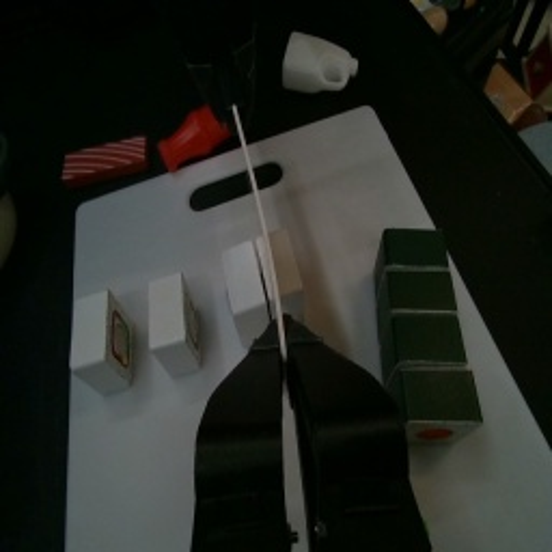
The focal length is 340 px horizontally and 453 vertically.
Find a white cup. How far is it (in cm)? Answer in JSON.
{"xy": [320, 63], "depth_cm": 30.3}
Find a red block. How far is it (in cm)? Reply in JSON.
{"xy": [192, 141], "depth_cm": 28.3}
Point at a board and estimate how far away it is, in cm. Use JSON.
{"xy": [378, 175], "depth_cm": 27.2}
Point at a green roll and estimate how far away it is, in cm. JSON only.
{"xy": [421, 326], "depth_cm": 18.0}
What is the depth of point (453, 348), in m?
0.174
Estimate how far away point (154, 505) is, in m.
0.190
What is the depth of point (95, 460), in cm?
20.3
